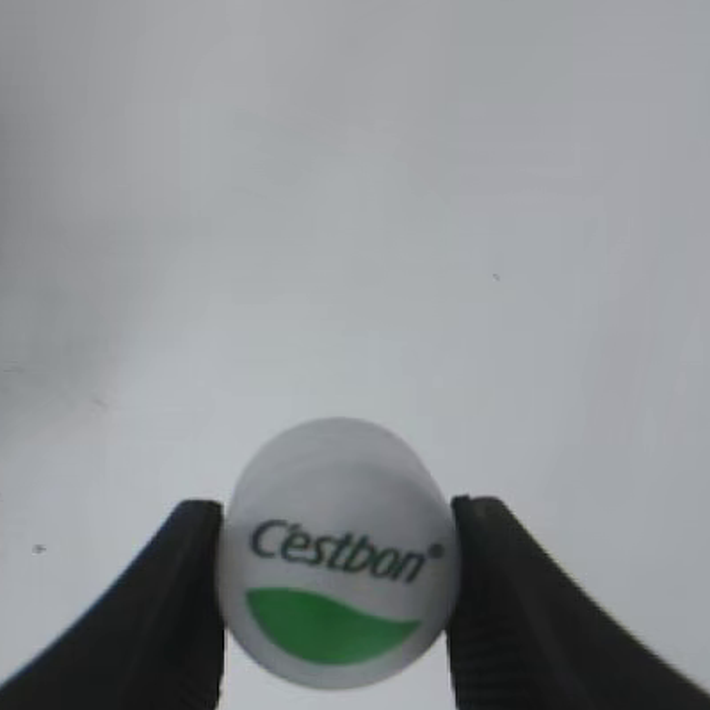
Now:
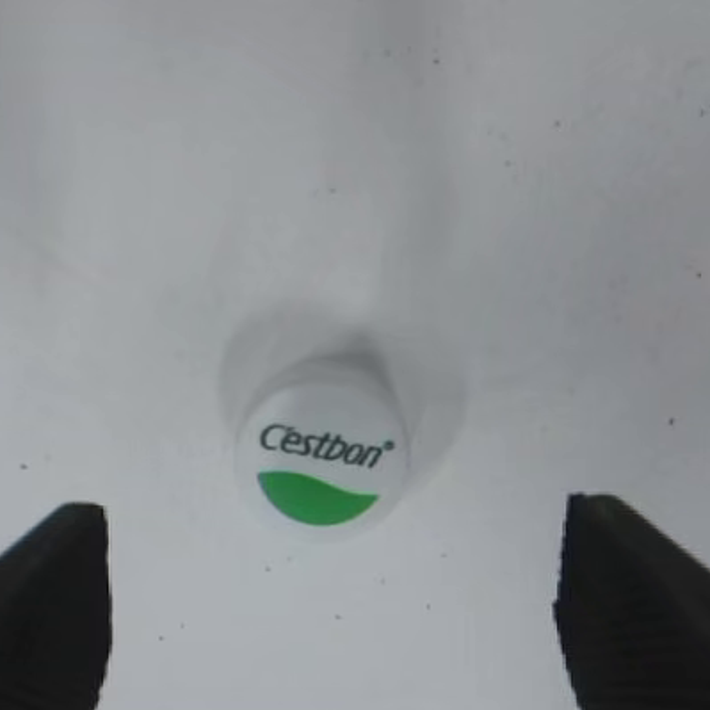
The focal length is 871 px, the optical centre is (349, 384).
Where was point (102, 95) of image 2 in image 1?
[318, 376]
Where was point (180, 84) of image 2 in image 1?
[352, 372]
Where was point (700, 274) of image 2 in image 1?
[592, 455]
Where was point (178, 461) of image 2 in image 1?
hidden
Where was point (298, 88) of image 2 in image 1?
[404, 373]
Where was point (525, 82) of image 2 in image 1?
[506, 370]
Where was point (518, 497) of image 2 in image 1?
hidden
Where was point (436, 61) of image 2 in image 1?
[466, 361]
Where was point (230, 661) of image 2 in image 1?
hidden
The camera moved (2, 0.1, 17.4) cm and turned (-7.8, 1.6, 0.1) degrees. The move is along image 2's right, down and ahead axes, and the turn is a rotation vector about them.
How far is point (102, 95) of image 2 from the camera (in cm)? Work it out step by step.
Same point in image 1: (318, 376)
Lens distortion: small
With the camera's turn undone = (318, 376) rotated by (7.8, -1.6, -0.1) degrees = (293, 257)
Disparity in x = 293 − 102 = 191 px
Pixels from centre = 293 − 349 = -56 px
Depth = (focal length × move right − pixels from centre × move ahead) / disparity = (871 × 2 − (-56) × 17.4) / 191 = (1742 − (-974.4)) / 191 = 2716.4 / 191 = 14.2 cm
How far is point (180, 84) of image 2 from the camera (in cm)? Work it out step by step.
Same point in image 1: (352, 372)
Lens distortion: small
With the camera's turn undone = (352, 372) rotated by (7.8, -1.6, -0.1) degrees = (327, 252)
Disparity in y = 252 − 84 = 168 px
Pixels from centre = 252 − 384 = -132 px
Depth = (focal length × move down − pixels from centre × move ahead) / disparity = (871 × 0.1 − (-132) × 17.4) / 168 = (87.1 − (-2296.8)) / 168 = 2383.9 / 168 = 14.2 cm
